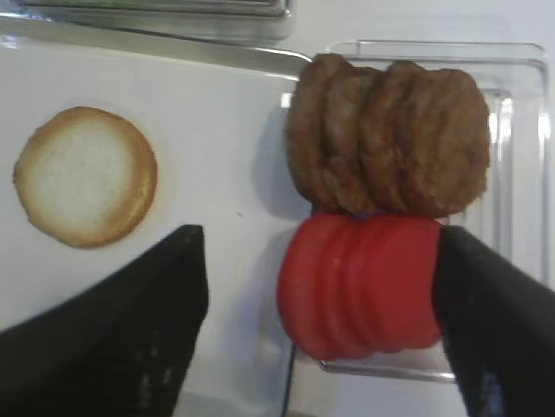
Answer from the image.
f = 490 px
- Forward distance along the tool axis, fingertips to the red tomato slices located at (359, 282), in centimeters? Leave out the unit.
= 12.7
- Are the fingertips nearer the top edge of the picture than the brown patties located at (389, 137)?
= no
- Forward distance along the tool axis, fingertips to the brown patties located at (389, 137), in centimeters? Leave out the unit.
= 15.4
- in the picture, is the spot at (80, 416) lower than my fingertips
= yes
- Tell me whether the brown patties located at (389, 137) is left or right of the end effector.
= right
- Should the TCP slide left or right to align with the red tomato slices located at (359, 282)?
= right
